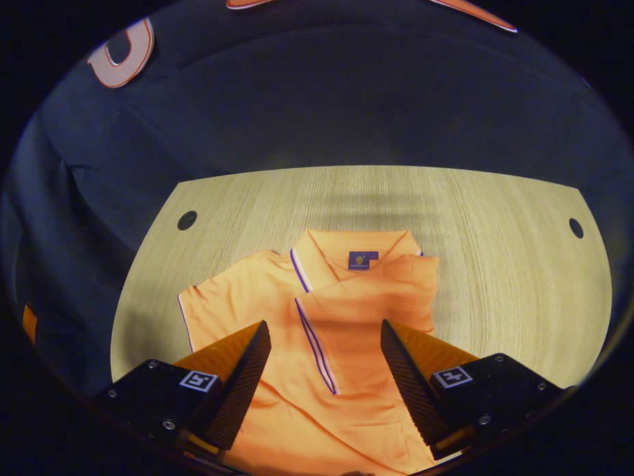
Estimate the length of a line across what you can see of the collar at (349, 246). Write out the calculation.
True span ~ 16.0 cm
Endpoints: (293, 265), (400, 230)
Span in pixels = sqrt((400 - 293)**2 + (265 - 230)**2) = 113 px
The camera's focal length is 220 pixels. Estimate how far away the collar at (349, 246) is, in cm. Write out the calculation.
Distance from the camera = focal length * true span / span in pixels = 220 * 16.0 / 113 = 31.2 cm
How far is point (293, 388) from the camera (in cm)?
20.3
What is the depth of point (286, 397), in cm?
19.6
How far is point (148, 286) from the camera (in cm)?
33.2
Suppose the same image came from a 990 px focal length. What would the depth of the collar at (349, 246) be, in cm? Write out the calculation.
Distance from the camera = focal length * true span / span in pixels = 990 * 16.0 / 113 = 140.2 cm
